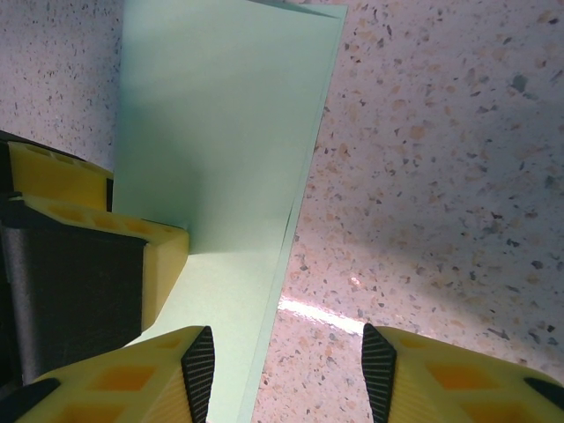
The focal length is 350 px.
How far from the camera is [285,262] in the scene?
0.137 metres

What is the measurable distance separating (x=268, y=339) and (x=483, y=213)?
97mm

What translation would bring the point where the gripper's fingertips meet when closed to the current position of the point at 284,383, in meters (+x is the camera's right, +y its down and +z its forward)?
(-0.001, 0.037, 0.053)

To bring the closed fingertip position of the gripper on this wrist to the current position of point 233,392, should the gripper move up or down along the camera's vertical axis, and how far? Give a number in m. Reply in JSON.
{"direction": "down", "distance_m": 0.050}

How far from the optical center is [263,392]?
0.503ft

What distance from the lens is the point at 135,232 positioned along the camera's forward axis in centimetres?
11.6

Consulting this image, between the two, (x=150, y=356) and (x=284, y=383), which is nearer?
(x=150, y=356)

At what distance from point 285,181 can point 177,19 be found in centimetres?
9.1

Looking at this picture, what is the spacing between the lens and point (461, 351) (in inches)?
2.88

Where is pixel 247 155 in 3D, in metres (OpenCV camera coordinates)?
(-0.015, -0.024, 0.140)

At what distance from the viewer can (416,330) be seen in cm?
11.1

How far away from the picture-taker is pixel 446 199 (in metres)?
0.101

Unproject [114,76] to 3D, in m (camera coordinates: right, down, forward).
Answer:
(-0.091, -0.075, 0.184)

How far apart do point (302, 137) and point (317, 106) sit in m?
0.012

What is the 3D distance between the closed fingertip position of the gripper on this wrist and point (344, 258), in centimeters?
4.0

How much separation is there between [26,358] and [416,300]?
0.387ft

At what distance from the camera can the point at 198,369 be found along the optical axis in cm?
8.1

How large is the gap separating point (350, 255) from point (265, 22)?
91mm

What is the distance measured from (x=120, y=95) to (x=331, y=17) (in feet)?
0.408

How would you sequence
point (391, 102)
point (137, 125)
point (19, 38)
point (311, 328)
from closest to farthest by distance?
1. point (391, 102)
2. point (311, 328)
3. point (137, 125)
4. point (19, 38)

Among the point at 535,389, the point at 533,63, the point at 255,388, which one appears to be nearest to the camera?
the point at 535,389

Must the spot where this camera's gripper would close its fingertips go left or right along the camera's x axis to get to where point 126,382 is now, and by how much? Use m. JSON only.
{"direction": "left", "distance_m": 0.034}

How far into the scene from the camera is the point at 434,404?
5.5 cm

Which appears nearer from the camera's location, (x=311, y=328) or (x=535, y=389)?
(x=535, y=389)

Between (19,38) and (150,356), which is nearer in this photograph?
(150,356)

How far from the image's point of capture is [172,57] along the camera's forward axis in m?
0.157

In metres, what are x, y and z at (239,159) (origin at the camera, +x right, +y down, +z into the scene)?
(-0.018, -0.023, 0.143)
